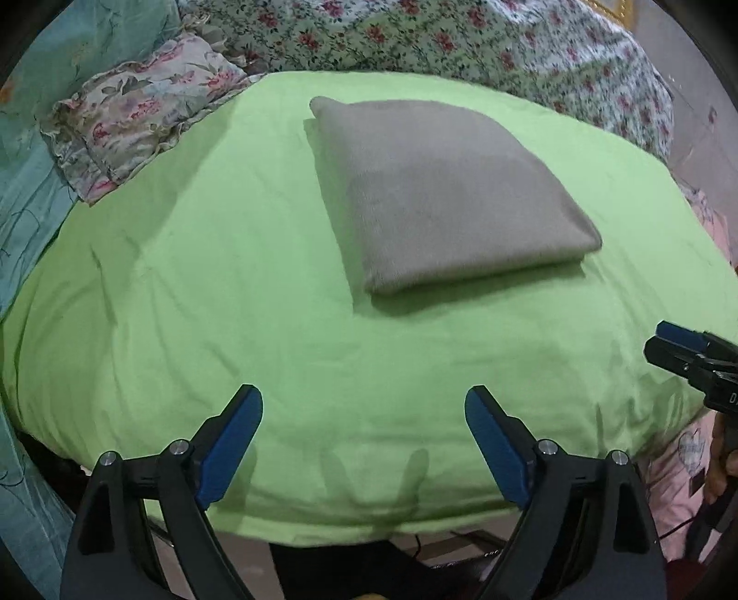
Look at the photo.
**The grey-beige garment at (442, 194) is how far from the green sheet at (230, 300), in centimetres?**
The distance is about 17.9 centimetres.

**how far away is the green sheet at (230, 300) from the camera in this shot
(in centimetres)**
Roughly 19.8 centimetres from the viewpoint.

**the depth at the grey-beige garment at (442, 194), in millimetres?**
Depth: 201 millimetres.

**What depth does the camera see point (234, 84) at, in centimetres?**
Around 39.9 centimetres.

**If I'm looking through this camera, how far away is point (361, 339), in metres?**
It's roughly 0.185 metres from the lens.

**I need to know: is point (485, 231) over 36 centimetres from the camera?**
No.

